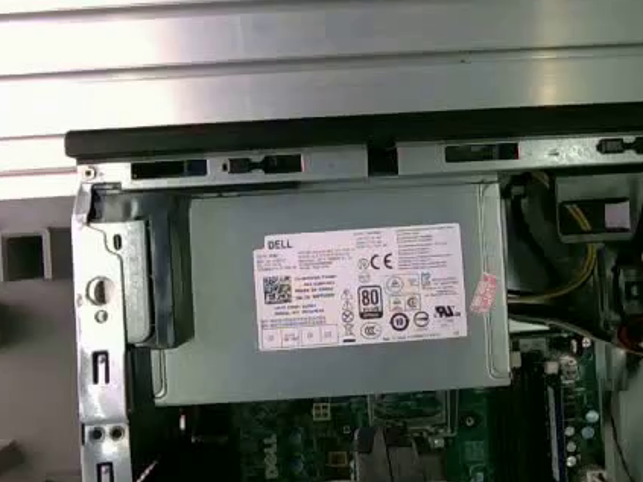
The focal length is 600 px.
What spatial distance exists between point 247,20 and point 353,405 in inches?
9.90

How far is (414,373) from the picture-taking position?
0.737 ft

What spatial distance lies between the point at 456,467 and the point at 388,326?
0.603 feet

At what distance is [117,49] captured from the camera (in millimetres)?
387

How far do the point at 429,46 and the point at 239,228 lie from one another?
22.3 cm

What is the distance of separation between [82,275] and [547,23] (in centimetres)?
32.4

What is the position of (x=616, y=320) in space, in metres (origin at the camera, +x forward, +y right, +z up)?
(0.360, 0.180, -0.048)

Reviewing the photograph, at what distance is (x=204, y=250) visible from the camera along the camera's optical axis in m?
0.225

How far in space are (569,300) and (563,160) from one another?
0.183 m

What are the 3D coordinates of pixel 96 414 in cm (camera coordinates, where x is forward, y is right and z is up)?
(21.3, -7.8, -6.0)

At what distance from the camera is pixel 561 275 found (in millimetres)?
373

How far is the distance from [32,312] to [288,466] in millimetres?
185

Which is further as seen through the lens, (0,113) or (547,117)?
(0,113)

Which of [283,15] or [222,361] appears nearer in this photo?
[222,361]

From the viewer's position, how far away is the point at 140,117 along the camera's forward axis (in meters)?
0.387

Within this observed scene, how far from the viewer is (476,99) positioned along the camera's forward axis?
38.2 cm

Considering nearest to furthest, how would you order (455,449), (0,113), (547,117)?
(547,117) < (455,449) < (0,113)

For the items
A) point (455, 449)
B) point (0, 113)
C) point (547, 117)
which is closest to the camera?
point (547, 117)

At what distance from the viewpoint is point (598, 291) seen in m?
0.371

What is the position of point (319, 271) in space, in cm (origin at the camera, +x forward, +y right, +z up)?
(22.5, 0.0, -1.1)

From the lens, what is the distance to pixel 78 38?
0.388 m

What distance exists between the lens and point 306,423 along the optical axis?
365 millimetres

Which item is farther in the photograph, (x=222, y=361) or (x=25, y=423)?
(x=25, y=423)
